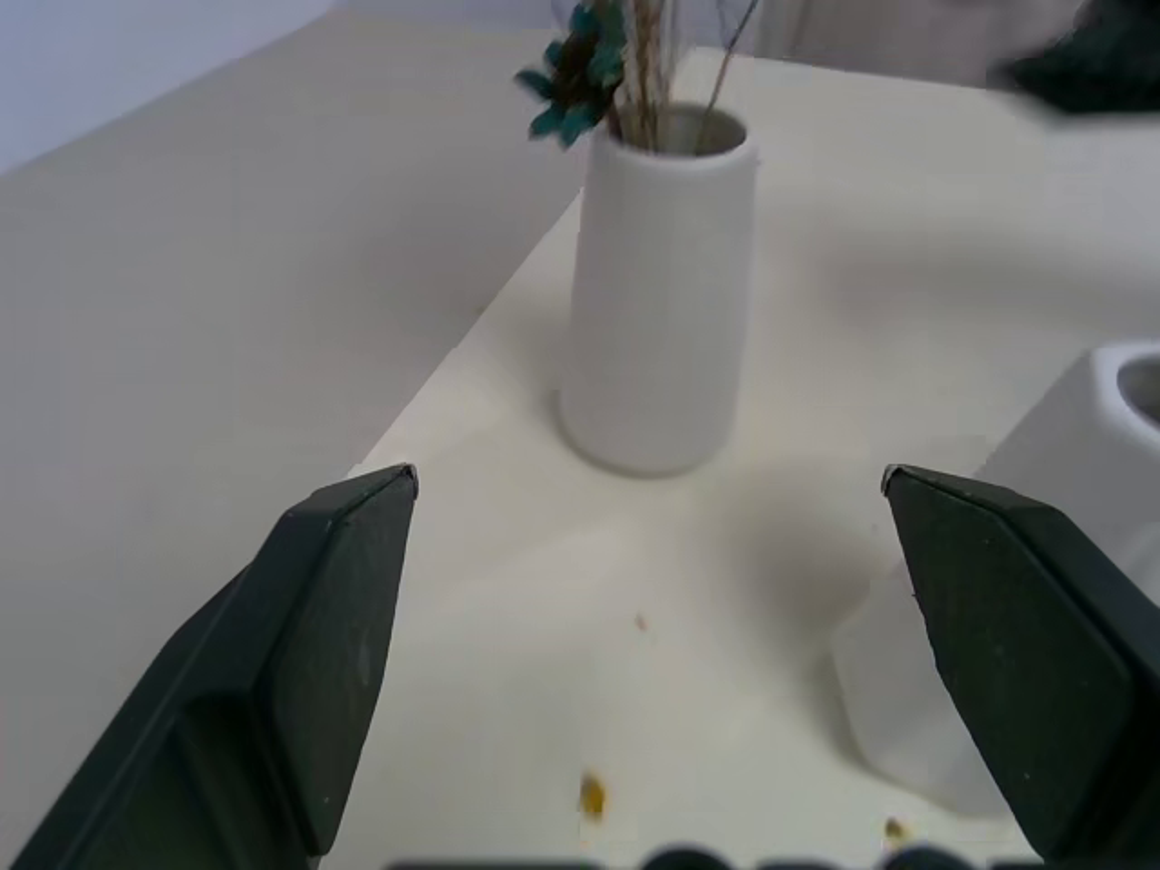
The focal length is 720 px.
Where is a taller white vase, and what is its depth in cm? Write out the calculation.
Location: (655, 352)
Edges: (640, 474), (682, 105)
Size in pixels = sqrt((682 - 640)^2 + (474 - 105)^2) = 371 px
Actual size ≈ 14.9 cm
Distance from the camera = focal length * actual size / size in pixels = 720 * 14.9 / 371 = 28.9 cm
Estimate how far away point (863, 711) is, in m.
0.216
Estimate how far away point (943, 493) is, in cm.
8.8
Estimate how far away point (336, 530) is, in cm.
7.5
